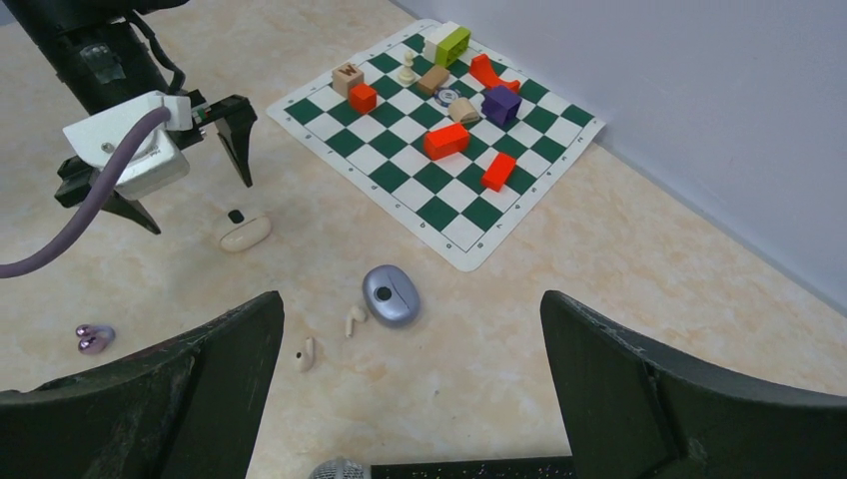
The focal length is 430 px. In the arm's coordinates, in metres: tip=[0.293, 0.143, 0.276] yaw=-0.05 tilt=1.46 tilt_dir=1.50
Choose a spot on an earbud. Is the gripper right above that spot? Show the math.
Earbud: pixel (98, 334)
Where the gripper would land: (372, 438)
Offset right in the image ≈ -0.245 m
Offset up in the image ≈ 0.077 m
Image right, in the arm's axes = (cos(yaw), sin(yaw)) = (cos(-0.05), sin(-0.05)) = (0.999, -0.050)
Image up, in the arm's axes = (-sin(yaw), cos(yaw)) = (0.050, 0.999)
Move = offset right × image right + offset up × image up = -0.245 × (0.999, -0.050) + 0.077 × (0.050, 0.999) = (-0.241, 0.089) m
Target = tip + move = (0.293, 0.143) + (-0.241, 0.089) = (0.052, 0.232) m
Distance to move = √((-0.241)² + 0.089²) = 0.257 m
Lined up (within 0.02 m)? 0.257 ≥ 0.02, so no
